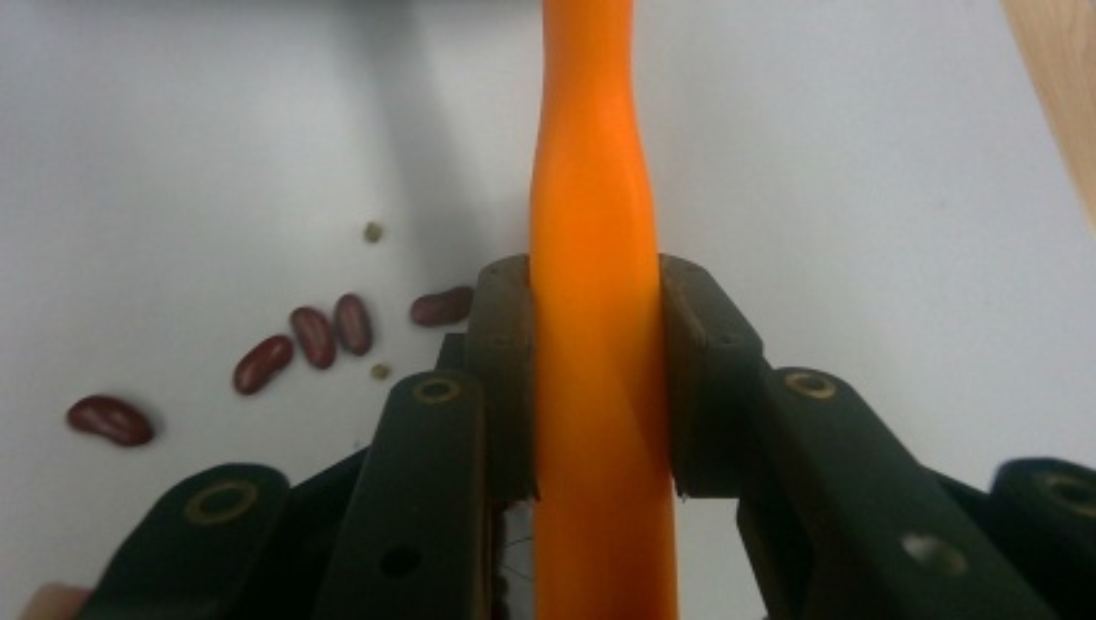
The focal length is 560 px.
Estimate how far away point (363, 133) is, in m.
0.146
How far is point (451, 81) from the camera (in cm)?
15.5
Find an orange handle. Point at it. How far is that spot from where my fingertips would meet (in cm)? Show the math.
Where the fingertips would meet: at (591, 353), depth ~ 11.2 cm
Orange handle: at (603, 517), depth ~ 8.1 cm
Ahead = object depth - fingertip depth = 8.1 - 11.2 = -3.1 cm
Right of the fingertips ~ -0.1 cm
Down from the fingertips ~ 2.2 cm
Straight-line distance = sqrt(ahead**2 + right**2 + down**2) = sqrt((-3.1)**2 + (-0.1)**2 + 2.2**2) = 3.8 cm
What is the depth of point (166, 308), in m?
0.127
